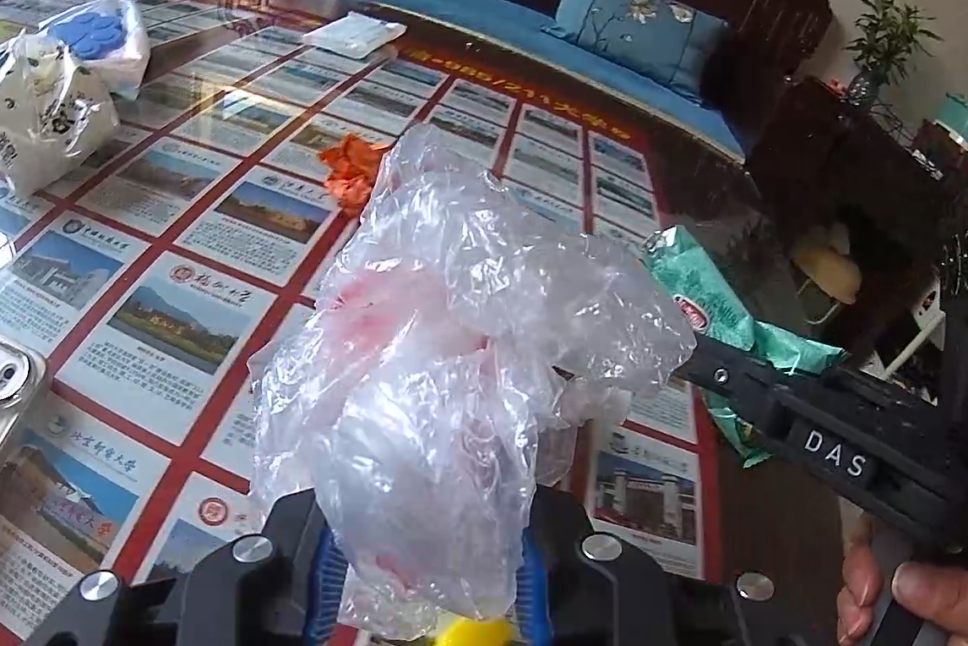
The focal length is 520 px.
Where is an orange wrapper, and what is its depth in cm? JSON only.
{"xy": [356, 161], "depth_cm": 30.1}
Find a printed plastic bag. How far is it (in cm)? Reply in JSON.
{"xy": [412, 401], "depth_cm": 8.7}
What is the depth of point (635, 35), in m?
1.231
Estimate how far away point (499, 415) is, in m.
0.089
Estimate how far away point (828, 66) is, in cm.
118.1
